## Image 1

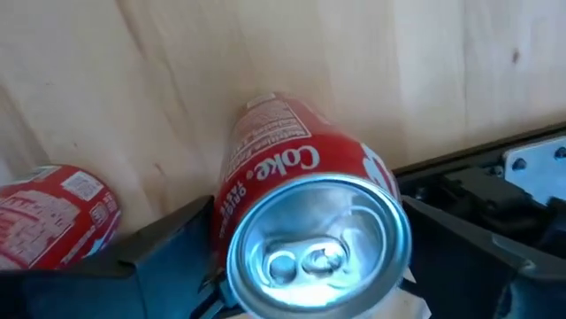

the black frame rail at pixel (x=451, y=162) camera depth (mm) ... 198
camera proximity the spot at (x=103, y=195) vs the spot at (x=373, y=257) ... spot at (x=373, y=257)
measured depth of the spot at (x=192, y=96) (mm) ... 176
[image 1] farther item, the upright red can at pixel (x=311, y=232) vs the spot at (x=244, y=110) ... spot at (x=244, y=110)
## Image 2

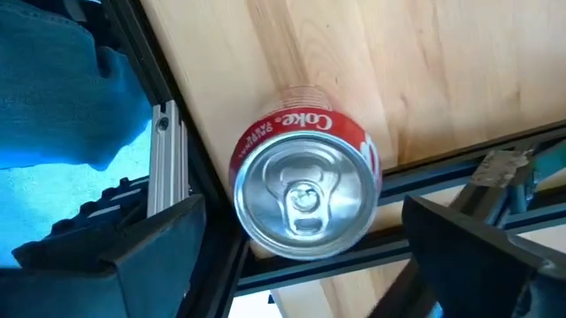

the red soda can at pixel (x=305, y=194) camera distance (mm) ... 125
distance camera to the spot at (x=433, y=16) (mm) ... 187
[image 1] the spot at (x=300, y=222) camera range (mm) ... 81
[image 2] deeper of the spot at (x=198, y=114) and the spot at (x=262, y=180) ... spot at (x=198, y=114)
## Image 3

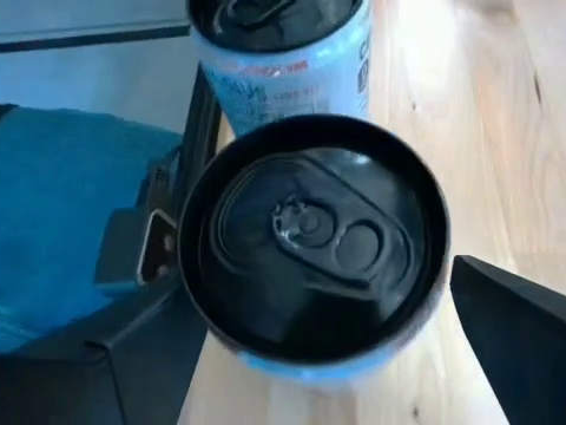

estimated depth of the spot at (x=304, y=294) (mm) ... 85
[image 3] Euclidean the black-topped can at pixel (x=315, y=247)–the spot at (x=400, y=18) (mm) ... 298
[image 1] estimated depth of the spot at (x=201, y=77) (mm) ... 172
